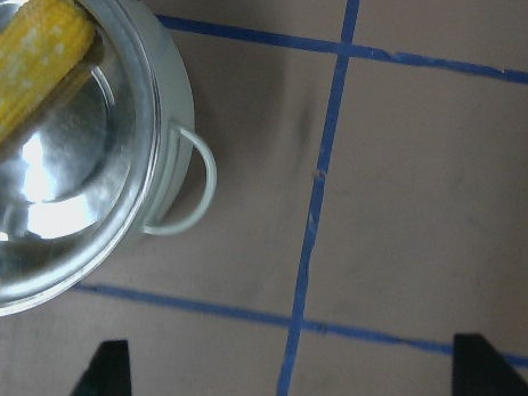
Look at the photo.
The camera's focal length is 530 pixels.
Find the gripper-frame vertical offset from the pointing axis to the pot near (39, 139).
Offset is 0.043 meters up.
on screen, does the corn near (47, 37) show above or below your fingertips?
In the image, the corn near (47, 37) is above the fingertips.
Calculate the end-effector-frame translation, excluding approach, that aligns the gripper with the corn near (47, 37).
Shift it 0.145 meters to the left and 0.115 meters up.
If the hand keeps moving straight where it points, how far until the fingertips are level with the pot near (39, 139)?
Approximately 0.244 meters.
